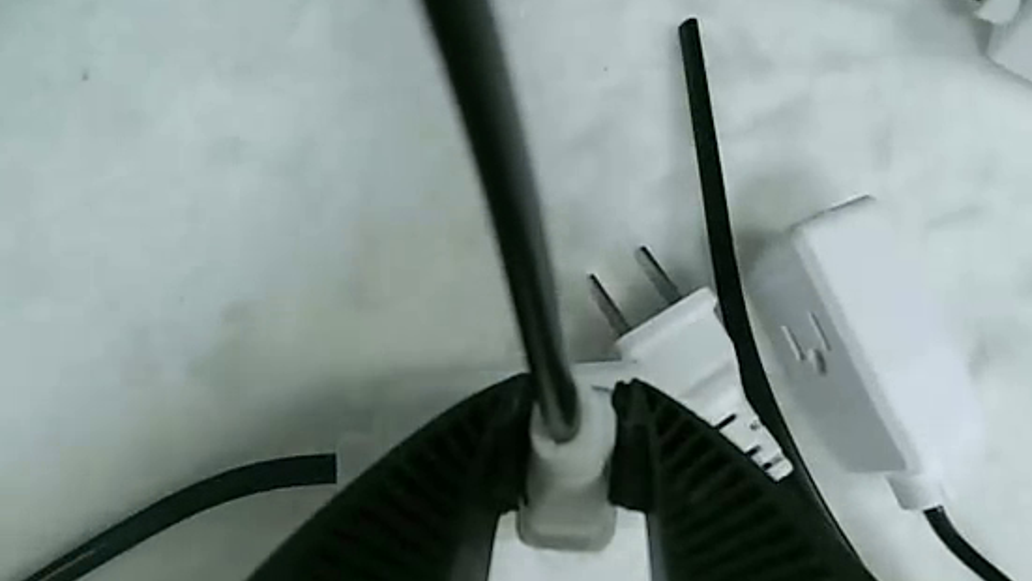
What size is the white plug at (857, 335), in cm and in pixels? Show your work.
Physical size ≈ 5.3 cm
Edge pixels: (800, 224), (939, 493)
Size in the image = sqrt((939 - 800)^2 + (493 - 224)^2) = 303 px
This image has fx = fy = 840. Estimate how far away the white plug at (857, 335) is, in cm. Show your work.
Depth = focal length * physical size / size in the image = 840 * 5.3 / 303 = 14.7 cm
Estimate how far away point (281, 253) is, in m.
0.170
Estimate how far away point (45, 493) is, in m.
0.154
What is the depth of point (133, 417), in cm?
15.9
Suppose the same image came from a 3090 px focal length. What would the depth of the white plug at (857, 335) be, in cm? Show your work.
Depth = focal length * physical size / size in the image = 3090 * 5.3 / 303 = 54.0 cm
